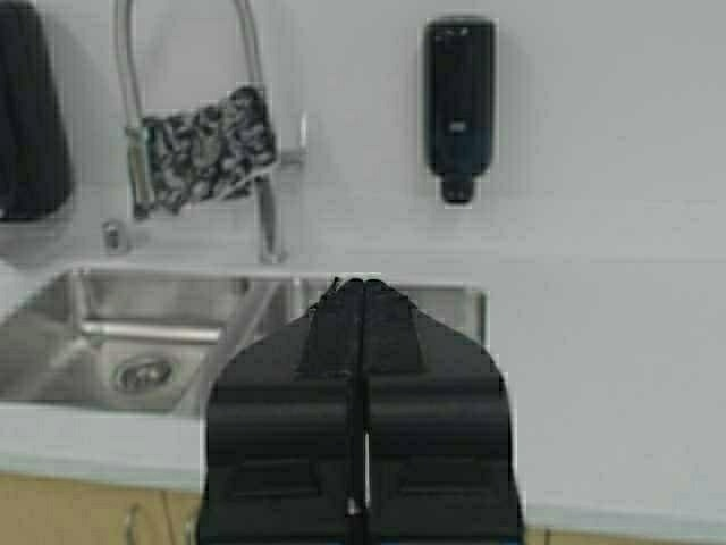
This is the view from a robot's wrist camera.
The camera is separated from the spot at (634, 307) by 1067 mm.
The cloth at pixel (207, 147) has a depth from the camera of 1074 mm.
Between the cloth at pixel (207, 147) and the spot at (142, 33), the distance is 259 mm.
